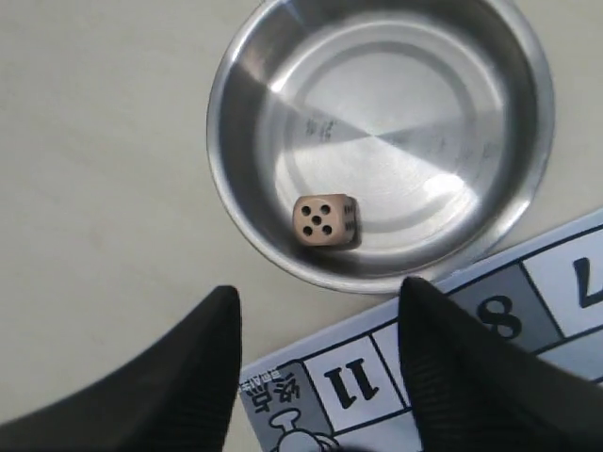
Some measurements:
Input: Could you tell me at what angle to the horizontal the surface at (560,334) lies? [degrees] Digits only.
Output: 1
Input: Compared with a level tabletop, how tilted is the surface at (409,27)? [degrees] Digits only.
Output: 30
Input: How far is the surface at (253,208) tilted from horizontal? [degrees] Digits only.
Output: 76
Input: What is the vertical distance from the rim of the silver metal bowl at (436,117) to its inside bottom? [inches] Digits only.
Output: 1.7
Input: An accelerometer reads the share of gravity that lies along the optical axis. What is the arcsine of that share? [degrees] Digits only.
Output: 71
